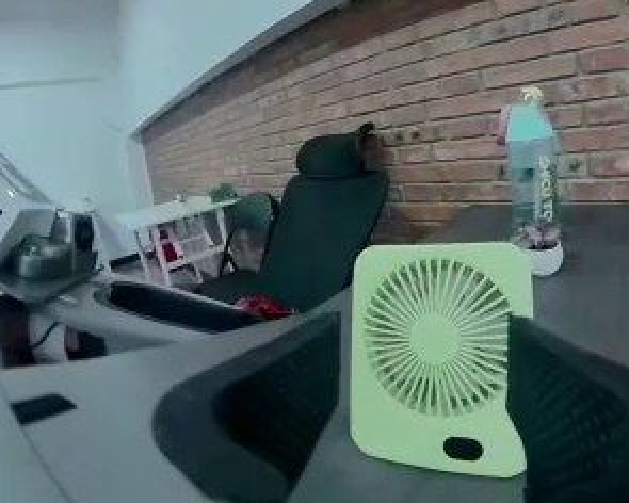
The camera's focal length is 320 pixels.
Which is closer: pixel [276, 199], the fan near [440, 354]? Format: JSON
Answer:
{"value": "fan near [440, 354]"}
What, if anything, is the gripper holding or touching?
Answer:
The gripper appears to be holding a light green fan between its black fingers.
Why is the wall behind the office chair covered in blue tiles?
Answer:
The wall behind the office chair is not covered in blue tiles; it is made of reddish-brown bricks.
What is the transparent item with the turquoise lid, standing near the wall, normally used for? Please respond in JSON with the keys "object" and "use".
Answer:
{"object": "water bottle", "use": "carrying and drinking water or other beverages"}
